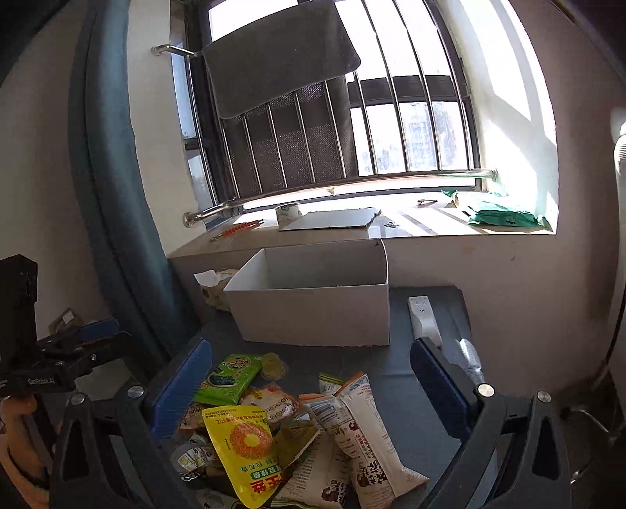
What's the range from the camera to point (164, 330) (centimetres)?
71.2cm
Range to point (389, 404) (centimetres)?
27.5cm
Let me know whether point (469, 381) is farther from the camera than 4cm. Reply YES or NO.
YES
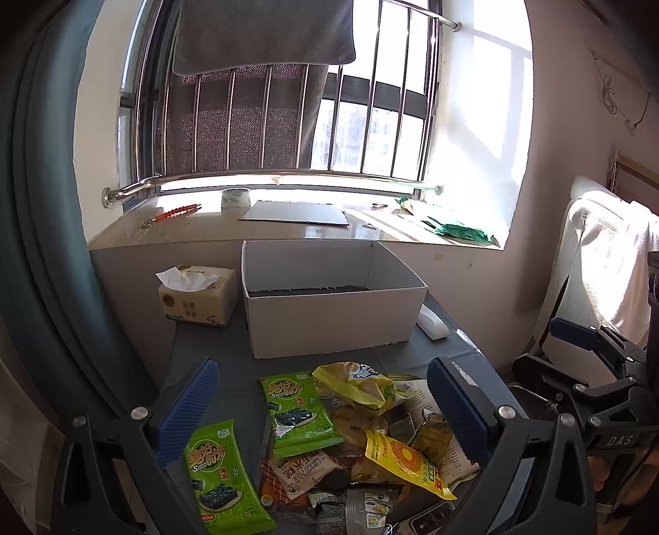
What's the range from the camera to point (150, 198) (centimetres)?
82.8cm
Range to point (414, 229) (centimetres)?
68.2cm
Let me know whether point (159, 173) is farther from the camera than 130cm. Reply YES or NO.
NO
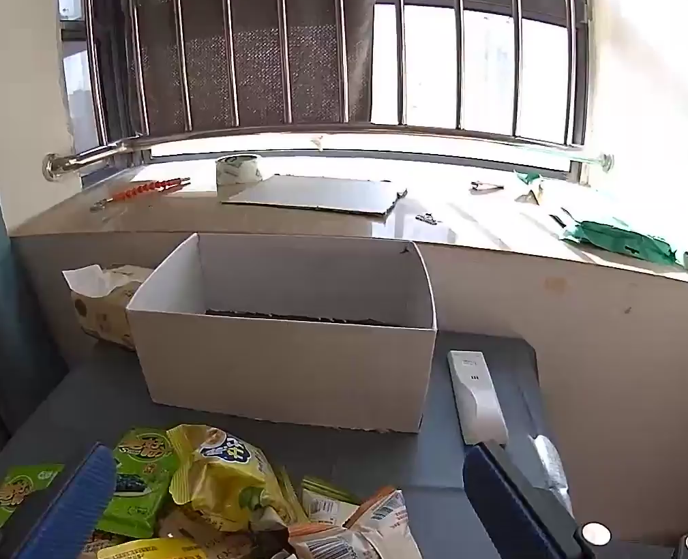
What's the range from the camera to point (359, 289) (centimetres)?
54.5cm
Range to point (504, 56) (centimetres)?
77.3cm
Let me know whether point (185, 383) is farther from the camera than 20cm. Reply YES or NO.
YES
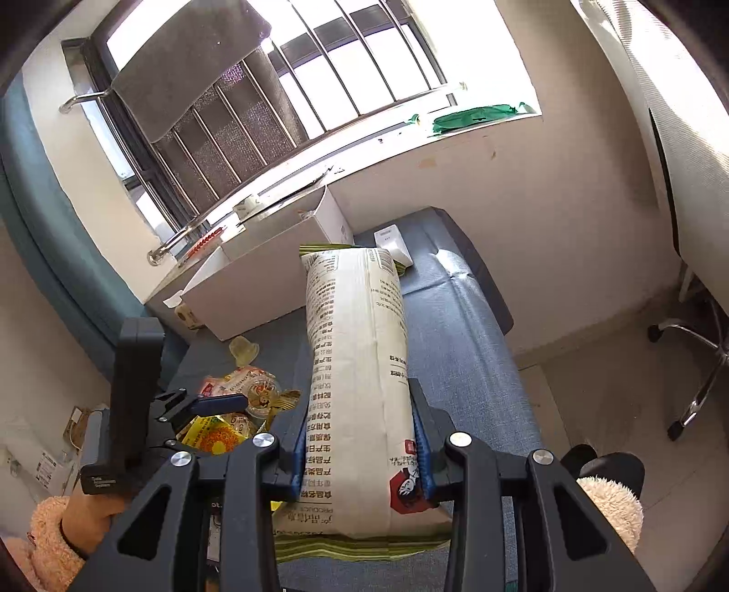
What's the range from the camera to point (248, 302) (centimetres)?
42.5cm
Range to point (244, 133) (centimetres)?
78.9cm
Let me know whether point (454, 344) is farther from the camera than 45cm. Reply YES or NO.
NO
